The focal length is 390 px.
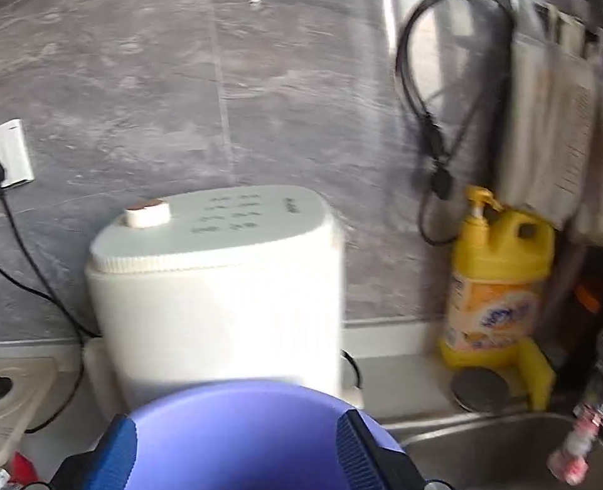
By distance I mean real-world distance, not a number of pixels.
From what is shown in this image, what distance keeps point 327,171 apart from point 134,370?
30.7cm

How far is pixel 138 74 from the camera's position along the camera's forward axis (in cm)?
38.8

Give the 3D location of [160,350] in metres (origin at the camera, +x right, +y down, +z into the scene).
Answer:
(-0.095, 0.071, 0.243)

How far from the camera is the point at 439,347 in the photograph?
0.517 m

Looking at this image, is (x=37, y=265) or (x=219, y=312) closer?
(x=219, y=312)

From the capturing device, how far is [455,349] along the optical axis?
0.470 metres

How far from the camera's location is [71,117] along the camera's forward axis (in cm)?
39.2

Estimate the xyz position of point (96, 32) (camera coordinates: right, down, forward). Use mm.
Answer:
(-221, -266, 360)

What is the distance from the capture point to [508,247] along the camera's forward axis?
420 mm

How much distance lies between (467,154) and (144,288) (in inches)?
15.93

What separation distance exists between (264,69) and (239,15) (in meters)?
0.071

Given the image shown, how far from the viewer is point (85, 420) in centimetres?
40.1

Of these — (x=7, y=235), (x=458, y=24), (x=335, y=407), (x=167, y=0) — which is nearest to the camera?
(x=335, y=407)

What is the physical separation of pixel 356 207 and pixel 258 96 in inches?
6.85

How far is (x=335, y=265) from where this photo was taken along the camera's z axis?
10.60 inches

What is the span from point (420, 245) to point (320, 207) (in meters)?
0.233

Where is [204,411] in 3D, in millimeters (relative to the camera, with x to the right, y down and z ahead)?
(-63, 111, 234)

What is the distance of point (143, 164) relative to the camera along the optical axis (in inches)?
16.73

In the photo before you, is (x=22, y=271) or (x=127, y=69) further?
(x=22, y=271)

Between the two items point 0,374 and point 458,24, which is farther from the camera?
point 0,374

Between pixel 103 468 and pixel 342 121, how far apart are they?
421 millimetres

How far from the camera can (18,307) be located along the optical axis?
0.467 metres

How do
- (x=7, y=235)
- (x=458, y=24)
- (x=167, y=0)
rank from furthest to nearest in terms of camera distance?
(x=7, y=235) → (x=458, y=24) → (x=167, y=0)
